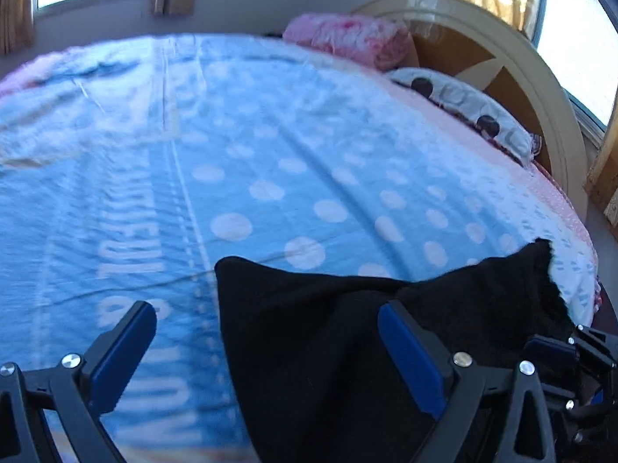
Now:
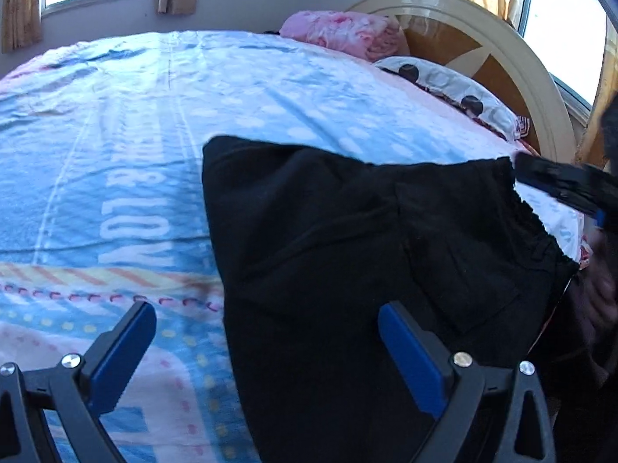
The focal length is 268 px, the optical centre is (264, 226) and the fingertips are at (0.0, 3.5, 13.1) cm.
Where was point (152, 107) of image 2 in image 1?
[143, 163]
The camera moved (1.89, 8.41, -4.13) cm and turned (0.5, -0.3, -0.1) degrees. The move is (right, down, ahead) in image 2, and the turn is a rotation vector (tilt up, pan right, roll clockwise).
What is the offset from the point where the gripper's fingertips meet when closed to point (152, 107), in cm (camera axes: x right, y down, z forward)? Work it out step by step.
In image 1: (143, 163)
Lens distortion: too large to triangulate
Depth by eye ≈ 27.8 cm
Right of the camera ≈ -13.4 cm
Down from the camera ≈ -14.2 cm
Offset = (right, down, depth) - fingertips = (-13.4, -14.2, 27.8) - (0.0, 3.5, 13.1) = (-13.4, -17.7, 14.7) cm
If I closed now, would that point be between the fingertips? no
